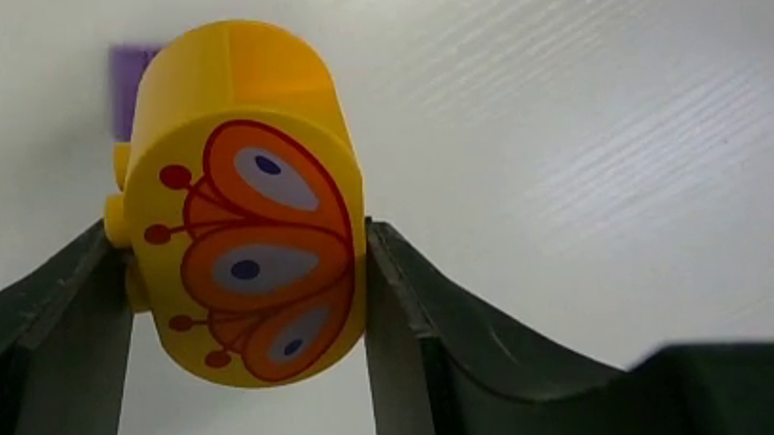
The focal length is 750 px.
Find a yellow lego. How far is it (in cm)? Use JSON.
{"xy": [239, 208], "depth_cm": 12.0}
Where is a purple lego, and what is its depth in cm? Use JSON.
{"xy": [129, 57], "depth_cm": 25.4}
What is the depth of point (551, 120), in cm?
26.0
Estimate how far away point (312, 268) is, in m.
0.13
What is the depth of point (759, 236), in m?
0.27
